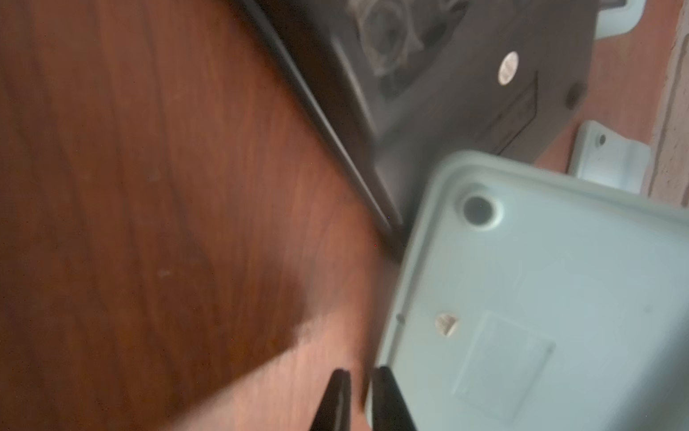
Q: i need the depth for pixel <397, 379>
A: That's 11.0 cm.
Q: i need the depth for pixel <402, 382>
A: That's 11.0 cm.
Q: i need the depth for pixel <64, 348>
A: That's 7.1 cm.
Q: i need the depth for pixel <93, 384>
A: That's 7.6 cm.
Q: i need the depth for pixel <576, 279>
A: That's 8.3 cm.
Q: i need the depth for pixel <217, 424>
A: That's 9.7 cm.
